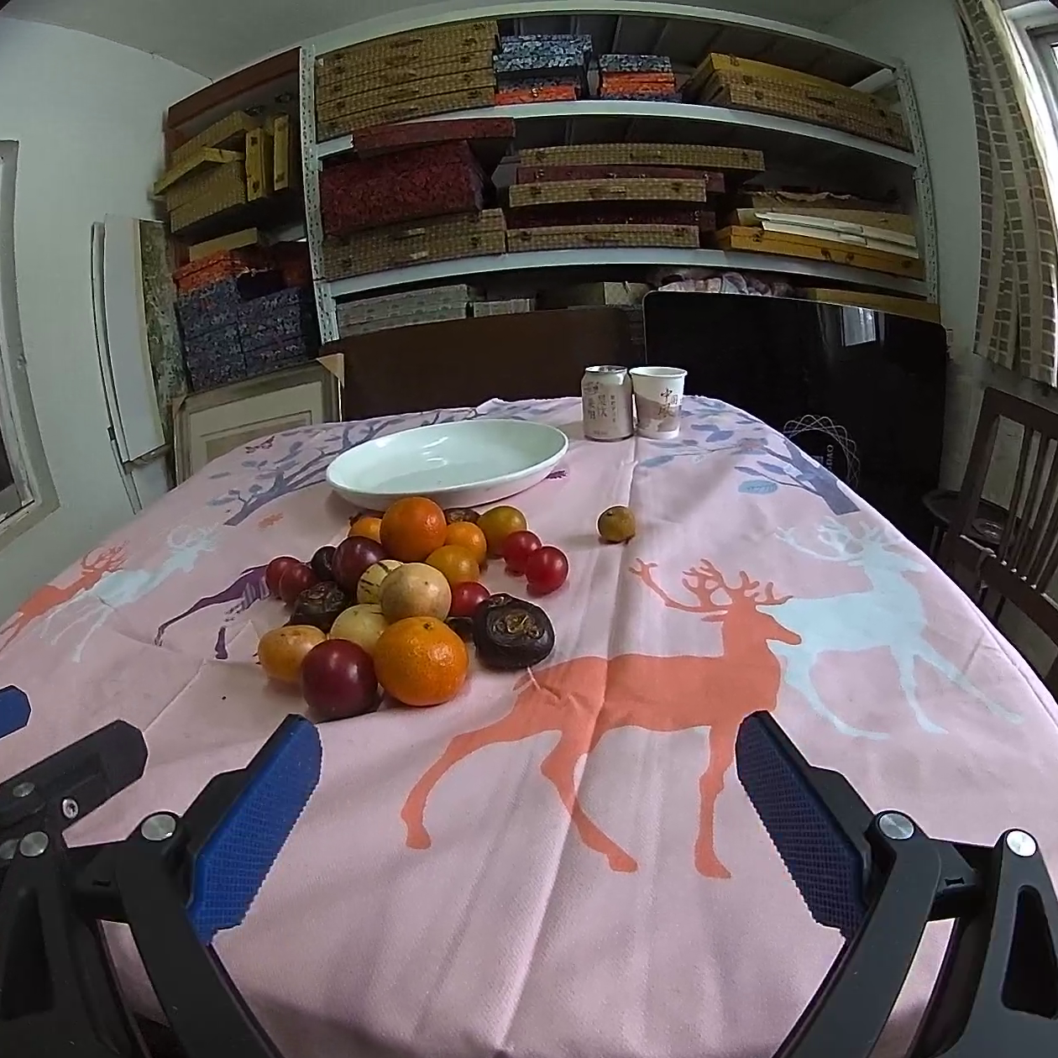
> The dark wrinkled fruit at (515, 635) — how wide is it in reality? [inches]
approx. 1.7 in
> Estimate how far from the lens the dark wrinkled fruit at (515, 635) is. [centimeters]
approx. 27.0 cm
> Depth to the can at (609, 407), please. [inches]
approx. 23.9 in
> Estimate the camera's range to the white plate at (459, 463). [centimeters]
approx. 57.4 cm
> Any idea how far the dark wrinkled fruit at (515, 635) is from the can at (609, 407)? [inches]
approx. 16.7 in
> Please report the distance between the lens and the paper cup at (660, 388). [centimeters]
approx. 58.0 cm
